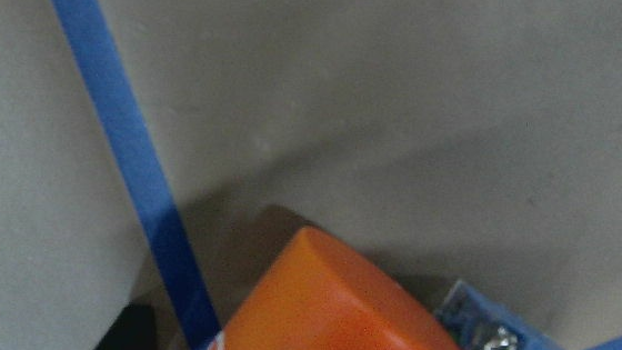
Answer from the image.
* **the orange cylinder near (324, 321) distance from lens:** 102 mm
